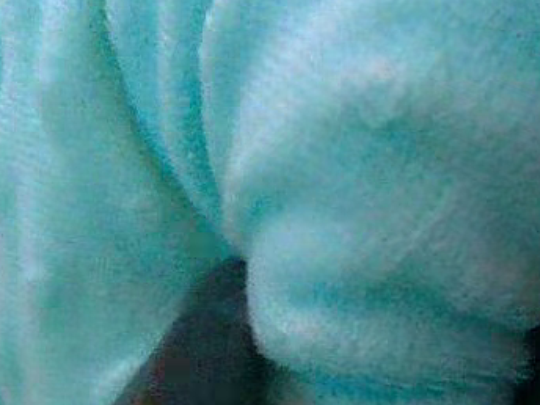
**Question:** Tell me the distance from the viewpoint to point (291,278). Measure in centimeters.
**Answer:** I'd estimate 6.9 cm.

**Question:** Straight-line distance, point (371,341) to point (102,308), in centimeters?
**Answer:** 5.0 cm or so.

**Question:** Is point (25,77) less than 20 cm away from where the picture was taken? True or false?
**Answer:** True

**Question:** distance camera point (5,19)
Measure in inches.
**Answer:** Roughly 4.4 in.

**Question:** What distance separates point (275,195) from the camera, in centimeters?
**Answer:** Depth: 6.9 cm.

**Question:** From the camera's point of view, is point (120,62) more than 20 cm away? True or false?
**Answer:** False

